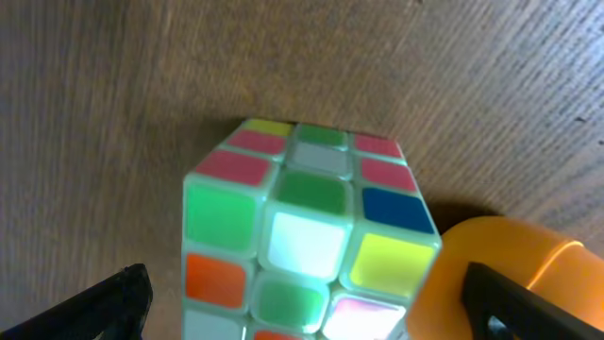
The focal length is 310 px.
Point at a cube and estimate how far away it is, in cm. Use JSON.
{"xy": [309, 206], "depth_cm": 6.3}
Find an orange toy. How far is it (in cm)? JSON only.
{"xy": [544, 260], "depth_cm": 8.8}
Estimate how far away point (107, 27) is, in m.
0.11
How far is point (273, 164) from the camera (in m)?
0.08
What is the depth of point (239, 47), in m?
0.11
